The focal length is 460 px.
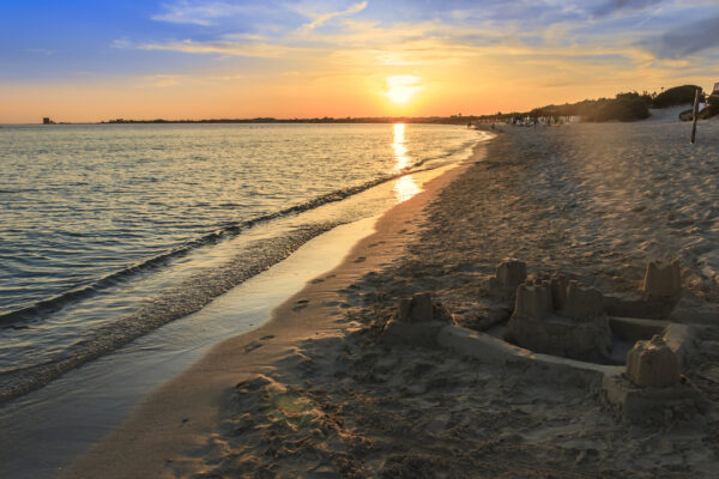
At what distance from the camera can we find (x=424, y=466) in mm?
2668

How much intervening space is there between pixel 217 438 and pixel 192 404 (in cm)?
67

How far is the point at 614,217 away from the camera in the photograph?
790 cm

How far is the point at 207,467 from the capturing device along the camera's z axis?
9.45 ft

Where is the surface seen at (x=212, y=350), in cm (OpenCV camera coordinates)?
(-153, 116, 479)

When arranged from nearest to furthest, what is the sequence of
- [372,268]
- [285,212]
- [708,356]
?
[708,356], [372,268], [285,212]

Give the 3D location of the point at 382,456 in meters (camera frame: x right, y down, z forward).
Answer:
(0.14, 1.33, 2.80)

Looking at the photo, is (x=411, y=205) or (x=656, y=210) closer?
(x=656, y=210)

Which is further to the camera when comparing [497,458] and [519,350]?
[519,350]

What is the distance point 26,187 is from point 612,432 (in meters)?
24.5

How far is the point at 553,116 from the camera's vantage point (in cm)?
7675

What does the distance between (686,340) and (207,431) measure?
12.4 feet

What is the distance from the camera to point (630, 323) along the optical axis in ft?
14.0

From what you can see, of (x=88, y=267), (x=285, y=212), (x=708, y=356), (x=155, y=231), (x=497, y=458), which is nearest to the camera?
(x=497, y=458)

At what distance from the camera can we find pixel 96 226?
39.6 ft

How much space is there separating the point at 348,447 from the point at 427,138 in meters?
78.0

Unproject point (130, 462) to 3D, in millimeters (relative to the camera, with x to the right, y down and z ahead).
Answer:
(-1521, 1481, 3039)

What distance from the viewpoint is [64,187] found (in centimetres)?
2050

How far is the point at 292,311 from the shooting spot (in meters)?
5.72

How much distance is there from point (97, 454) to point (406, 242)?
630 centimetres

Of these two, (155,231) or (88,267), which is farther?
(155,231)

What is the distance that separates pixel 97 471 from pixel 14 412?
146 cm

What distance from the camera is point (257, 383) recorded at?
3.88 metres
